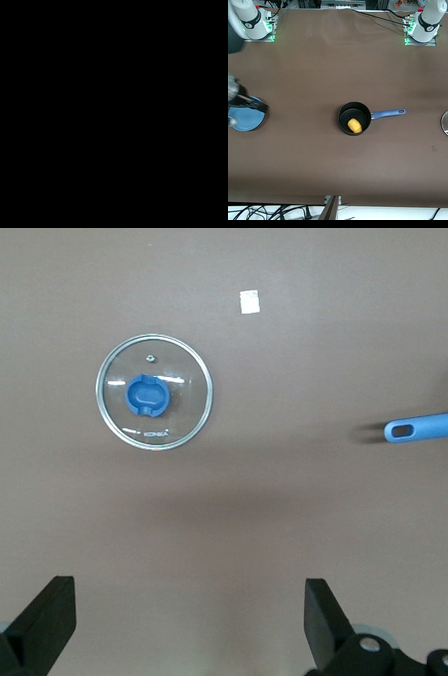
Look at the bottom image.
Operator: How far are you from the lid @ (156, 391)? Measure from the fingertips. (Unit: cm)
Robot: 40.9 centimetres
